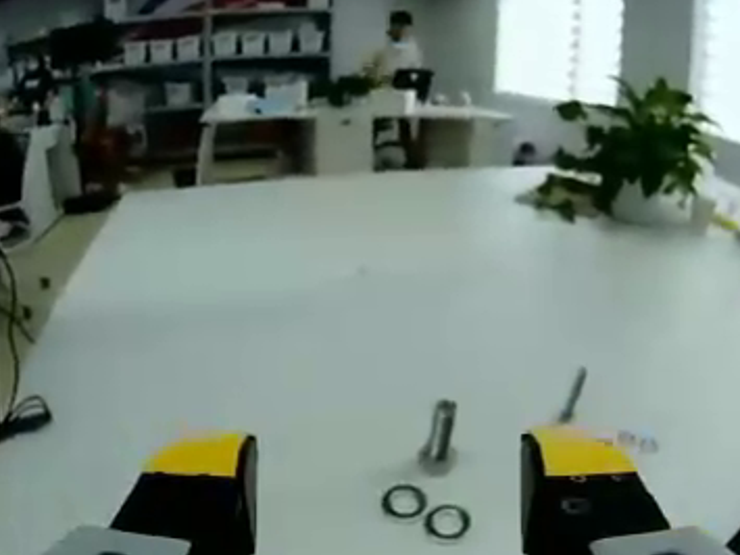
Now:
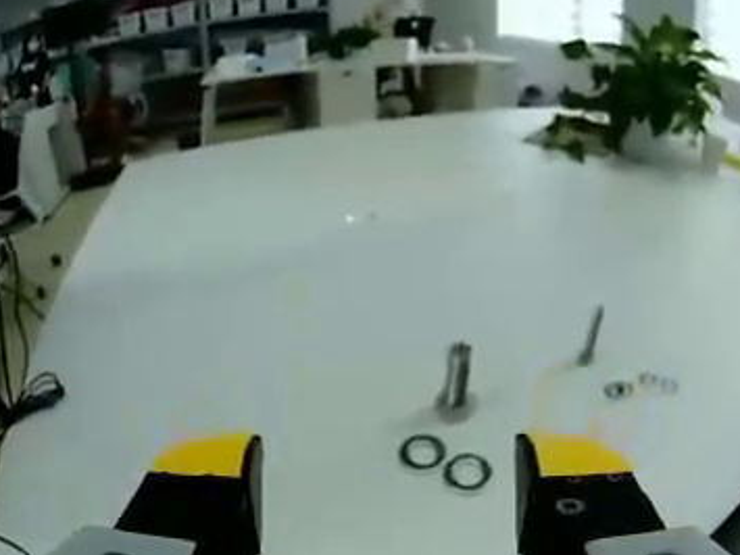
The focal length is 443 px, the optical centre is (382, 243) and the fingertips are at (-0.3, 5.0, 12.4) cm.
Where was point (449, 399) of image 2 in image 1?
[432, 452]
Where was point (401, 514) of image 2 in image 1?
out of view
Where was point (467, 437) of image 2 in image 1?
[449, 489]
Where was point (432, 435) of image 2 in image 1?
[414, 485]
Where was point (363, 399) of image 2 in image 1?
[349, 447]
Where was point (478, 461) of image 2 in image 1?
[458, 512]
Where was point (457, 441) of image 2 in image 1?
[438, 492]
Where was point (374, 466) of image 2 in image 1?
[358, 511]
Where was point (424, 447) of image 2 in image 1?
[406, 497]
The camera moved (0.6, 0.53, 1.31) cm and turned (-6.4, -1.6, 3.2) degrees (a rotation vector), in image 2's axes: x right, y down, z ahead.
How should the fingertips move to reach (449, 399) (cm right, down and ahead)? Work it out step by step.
Match in image 1: (432, 452)
Lens distortion: too large to triangulate
Estimated depth: about 33.4 cm
Right of the camera: about 5.3 cm
Down from the camera: about 12.4 cm
Offset = (right, down, depth) - fingertips = (5.3, 12.4, 33.4) - (-0.3, 5.0, 12.4) = (5.6, 7.4, 21.0) cm
If I closed now, would that point be between the fingertips? no
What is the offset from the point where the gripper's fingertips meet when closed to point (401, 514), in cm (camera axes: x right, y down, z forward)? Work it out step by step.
Match in image 1: out of view, so can't triangulate
Estimated depth: about 25.9 cm
Right of the camera: about 1.3 cm
Down from the camera: about 18.3 cm
Offset = (right, down, depth) - fingertips = (1.3, 18.3, 25.9) - (-0.3, 5.0, 12.4) = (1.6, 13.3, 13.5) cm
If I closed now, would that point be between the fingertips? no
